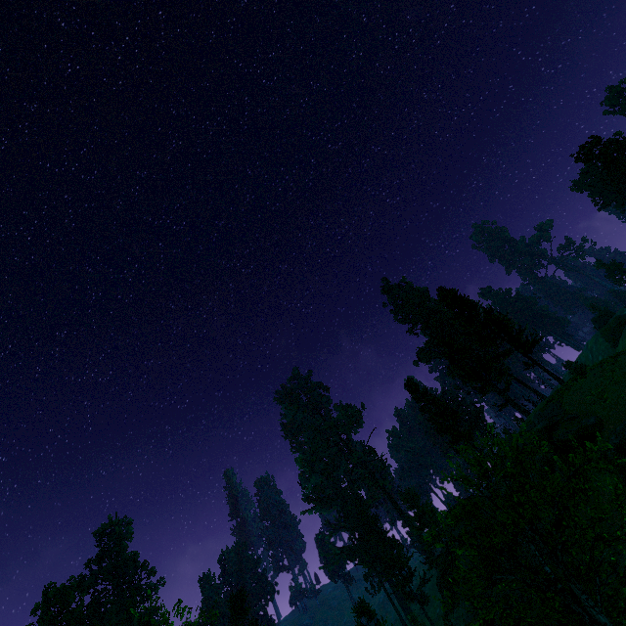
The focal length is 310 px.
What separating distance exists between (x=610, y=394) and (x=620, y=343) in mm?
50345

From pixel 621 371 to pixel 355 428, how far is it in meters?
62.7

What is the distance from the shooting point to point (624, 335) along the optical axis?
56562 millimetres

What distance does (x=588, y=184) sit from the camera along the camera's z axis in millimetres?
70188

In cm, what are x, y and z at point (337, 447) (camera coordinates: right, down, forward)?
(626, 3373, 7850)

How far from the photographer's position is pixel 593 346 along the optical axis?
7025cm

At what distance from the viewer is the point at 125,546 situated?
7506cm

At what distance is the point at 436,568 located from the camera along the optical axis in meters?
60.6

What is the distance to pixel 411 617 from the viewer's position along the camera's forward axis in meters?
44.5

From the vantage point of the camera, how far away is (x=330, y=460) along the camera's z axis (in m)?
76.1

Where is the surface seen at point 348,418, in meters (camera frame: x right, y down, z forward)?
(8.45, 24.88, 74.06)

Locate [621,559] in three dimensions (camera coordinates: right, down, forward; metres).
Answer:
(18.22, 14.59, 18.48)

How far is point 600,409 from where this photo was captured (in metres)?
23.0

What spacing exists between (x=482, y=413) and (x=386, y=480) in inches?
991

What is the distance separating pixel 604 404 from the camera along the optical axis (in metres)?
22.7
